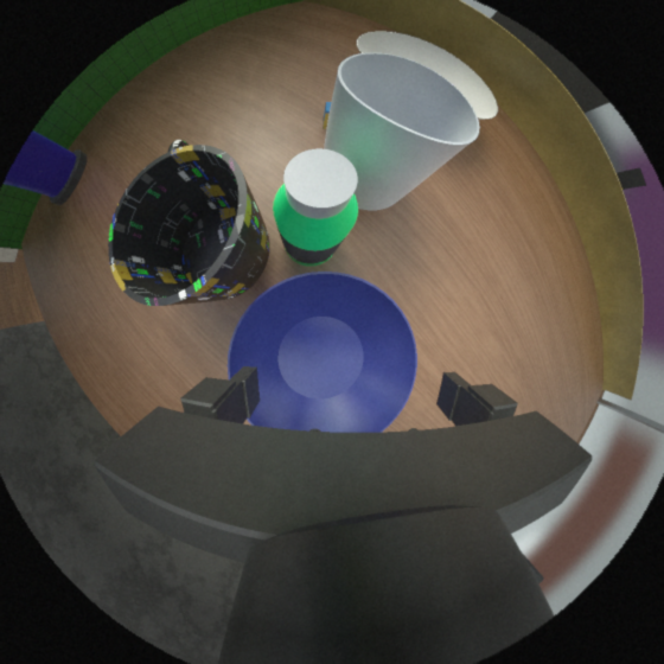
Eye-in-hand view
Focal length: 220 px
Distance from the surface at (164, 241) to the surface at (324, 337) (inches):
6.3
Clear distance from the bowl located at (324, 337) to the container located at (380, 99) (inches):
2.7
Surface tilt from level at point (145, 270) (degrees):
90
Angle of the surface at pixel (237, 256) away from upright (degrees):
0
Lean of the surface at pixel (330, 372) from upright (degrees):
90
